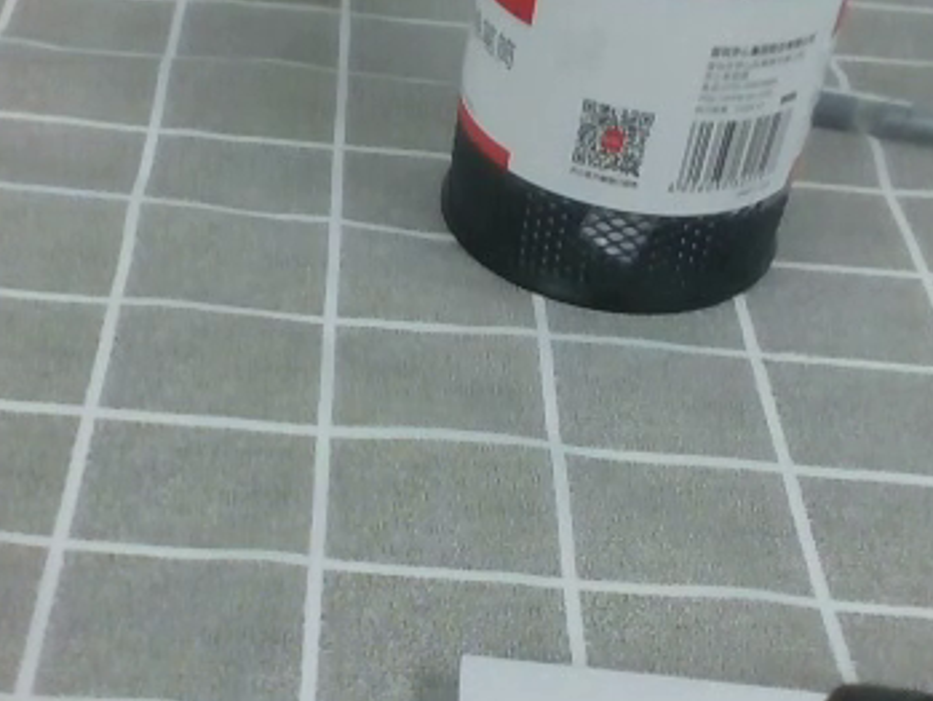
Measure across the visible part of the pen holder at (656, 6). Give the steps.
Real span ≈ 7.8 cm
Edges: (471, 28), (824, 67)
Span in the image = √((824 - 471)² + (67 - 28)²) = 355 px
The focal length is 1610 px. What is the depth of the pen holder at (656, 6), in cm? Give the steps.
Distance from the camera = focal length × real span / span in the image = 1610 × 7.8 / 355 = 35.4 cm
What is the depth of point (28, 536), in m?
0.308
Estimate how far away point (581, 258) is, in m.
0.373
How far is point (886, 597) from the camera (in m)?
0.313
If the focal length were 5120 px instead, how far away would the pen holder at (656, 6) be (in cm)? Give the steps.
Distance from the camera = focal length × real span / span in the image = 5120 × 7.8 / 355 = 112.5 cm
